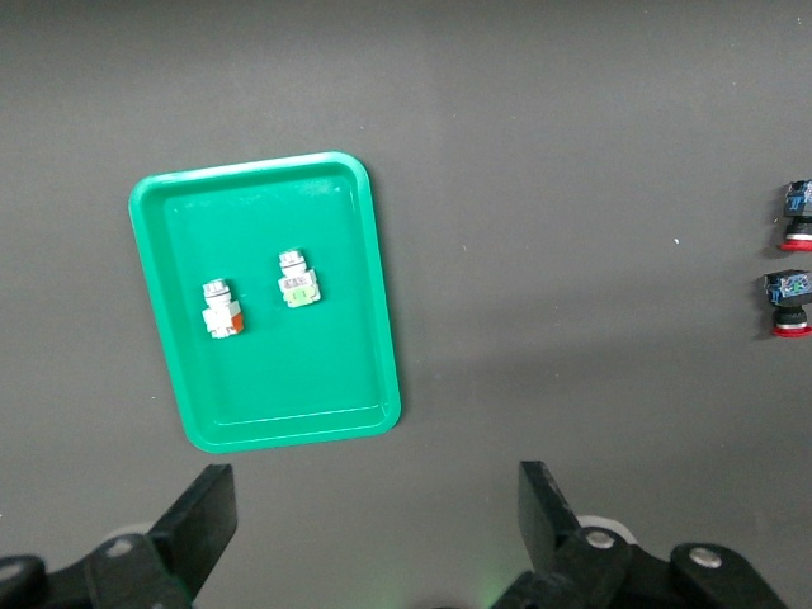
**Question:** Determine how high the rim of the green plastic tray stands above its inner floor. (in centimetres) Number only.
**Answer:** 3

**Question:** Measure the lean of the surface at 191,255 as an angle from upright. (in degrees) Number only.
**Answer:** 90

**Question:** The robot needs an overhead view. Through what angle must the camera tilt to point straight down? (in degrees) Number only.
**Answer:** 13

